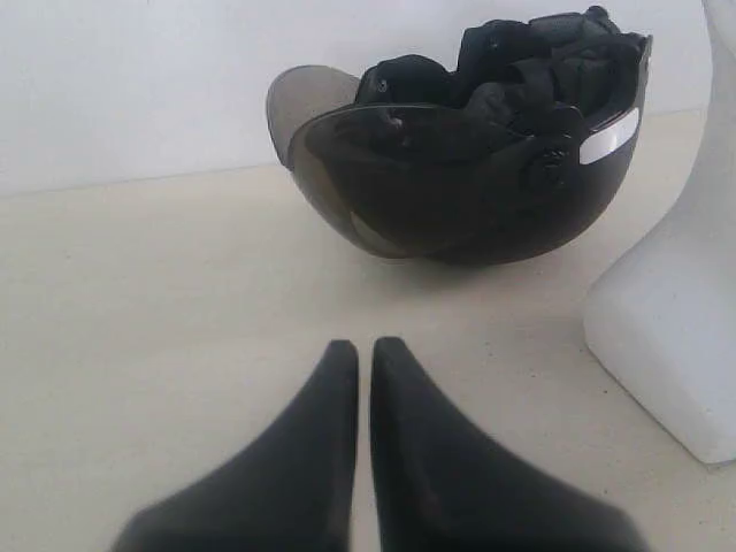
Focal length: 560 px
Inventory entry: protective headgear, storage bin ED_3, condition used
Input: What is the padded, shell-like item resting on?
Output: A pale, flat surface
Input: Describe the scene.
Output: A dark, glossy helmet lies upside down on a pale surface, with its black padding showing. Part of a smooth white object is visible at the right edge, and two dark gripper fingers point in from the bottom. A plain, light wall is behind.
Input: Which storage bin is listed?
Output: ED_3
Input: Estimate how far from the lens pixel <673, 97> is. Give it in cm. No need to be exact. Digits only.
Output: 73
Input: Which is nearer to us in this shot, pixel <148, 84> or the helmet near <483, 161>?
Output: helmet near <483, 161>
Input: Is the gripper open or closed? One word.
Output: Closed
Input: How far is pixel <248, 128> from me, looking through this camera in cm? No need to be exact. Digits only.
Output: 67
